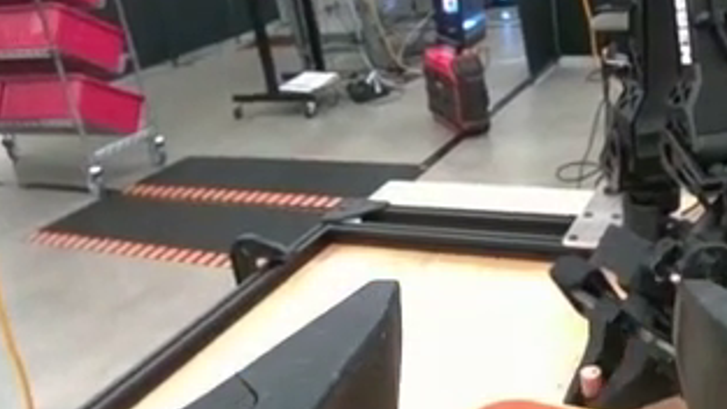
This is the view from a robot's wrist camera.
Q: What's nearer the camera in this picture, point (277, 375) or point (293, 96)?
A: point (277, 375)
Q: What's nearer the camera in this picture, point (98, 252) or point (526, 42)?
A: point (98, 252)
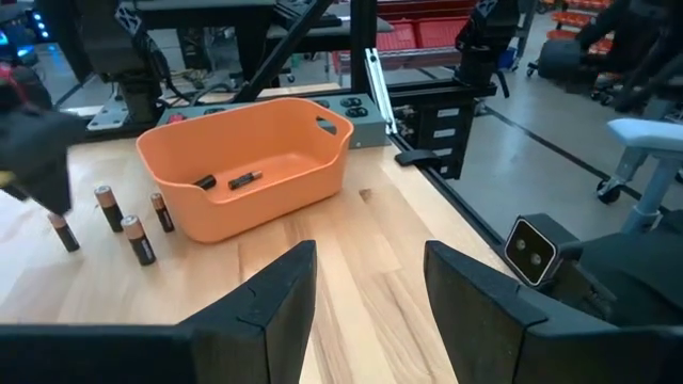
Q: What's nearer the camera in this picture, point (225, 181) or point (50, 316)?
A: point (50, 316)
Q: What's nearer the camera in this picture, point (288, 45) or point (508, 140)?
A: point (288, 45)
